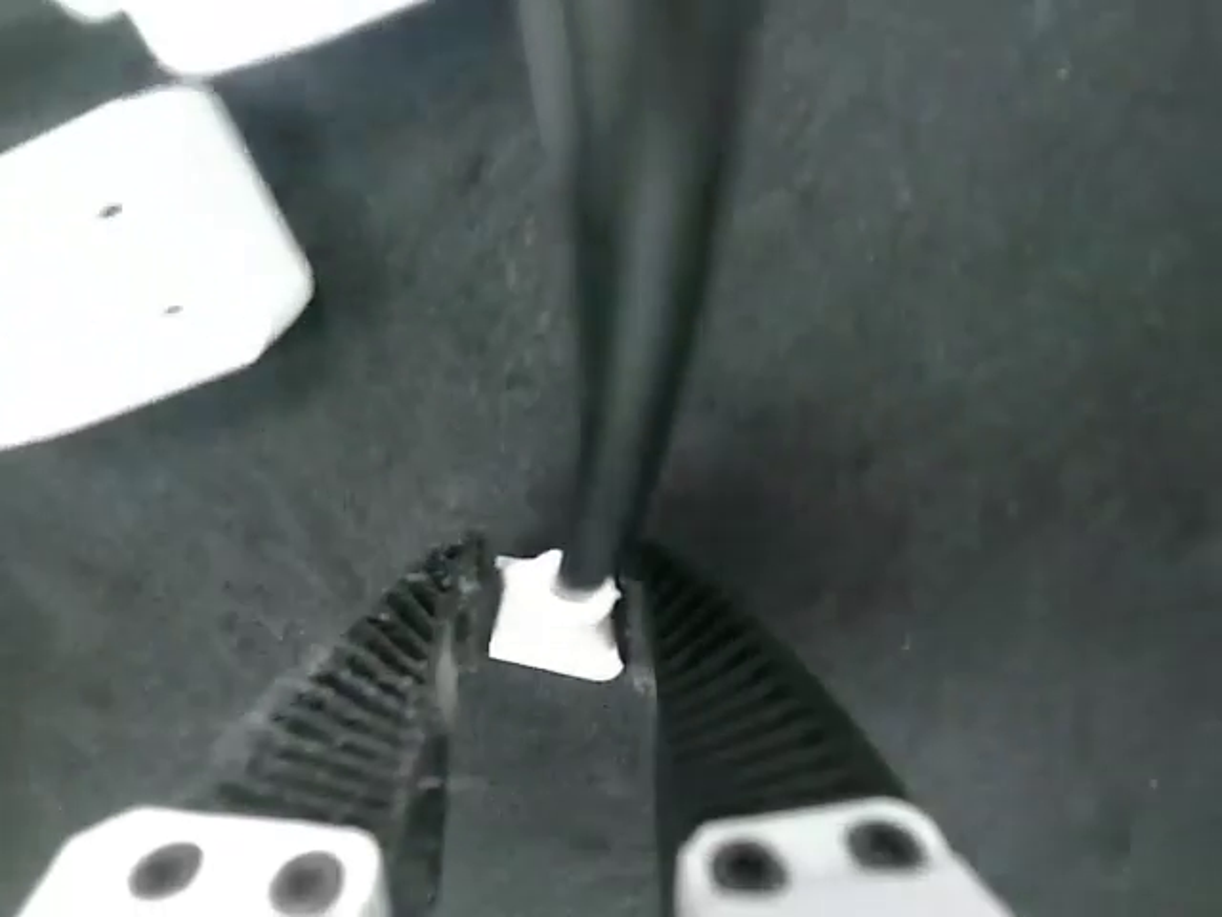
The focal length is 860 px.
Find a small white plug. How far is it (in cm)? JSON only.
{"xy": [558, 619], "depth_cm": 12.3}
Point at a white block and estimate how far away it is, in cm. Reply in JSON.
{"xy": [134, 268], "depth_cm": 10.5}
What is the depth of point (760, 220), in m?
0.114
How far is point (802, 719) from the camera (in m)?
0.092
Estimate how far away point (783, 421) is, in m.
0.127
